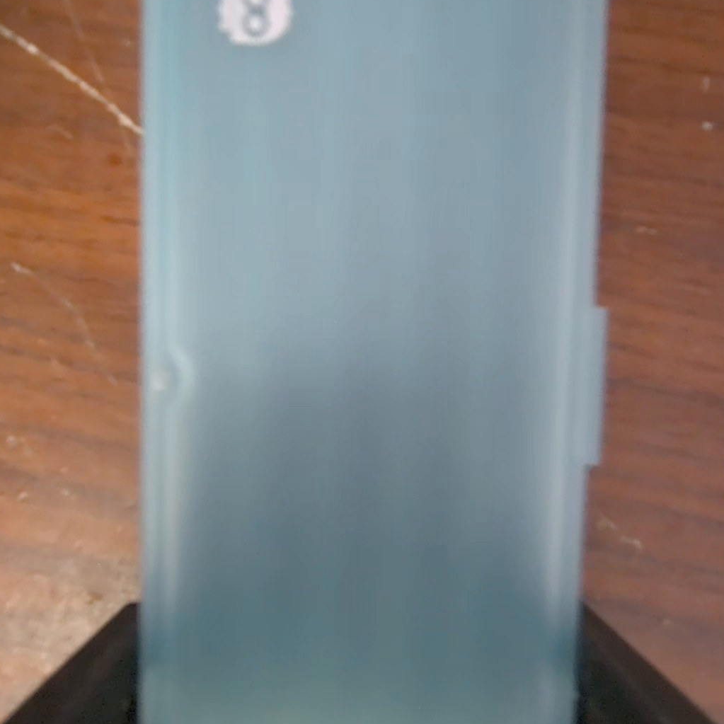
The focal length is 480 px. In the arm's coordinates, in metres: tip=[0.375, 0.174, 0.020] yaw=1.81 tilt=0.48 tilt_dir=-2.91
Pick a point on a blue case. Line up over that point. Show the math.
Blue case: at (375, 85)
Going straight down, the gripper lands at: (329, 623)
Error right in the image ≈ 0.007 m
Error up in the image ≈ 0.093 m
Image right, in the arm's axes = (cos(yaw), sin(yaw)) = (cos(1.81), sin(1.81)) = (-0.237, 0.972)
Image up, in the arm's axes = (-sin(yaw), cos(yaw)) = (-0.972, -0.237)
Move = error right * image right + error up * image up = 0.007 * (-0.237, 0.972) + 0.093 * (-0.972, -0.237) = (-0.092, -0.015) m
Target = tip + move = (0.375, 0.174) + (-0.092, -0.015) = (0.283, 0.159) m
Length of the move = sqrt((-0.092)^2 + (-0.015)^2) = 0.093 m
Already lined up (within 0.02 m)? 0.093 >= 0.02, so no
